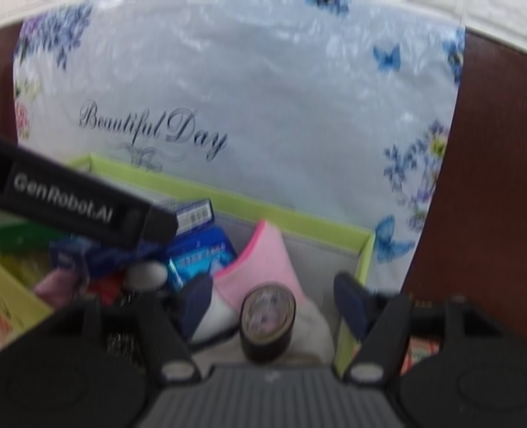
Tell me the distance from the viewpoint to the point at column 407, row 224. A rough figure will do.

21 cm

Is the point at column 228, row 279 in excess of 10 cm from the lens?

Yep

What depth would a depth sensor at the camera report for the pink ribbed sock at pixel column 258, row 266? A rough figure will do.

21 cm

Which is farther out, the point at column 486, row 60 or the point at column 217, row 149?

The point at column 217, row 149

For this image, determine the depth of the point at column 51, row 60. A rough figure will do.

27 cm

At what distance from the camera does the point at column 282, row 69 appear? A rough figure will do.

20 cm

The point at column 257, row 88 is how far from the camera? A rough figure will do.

21 cm

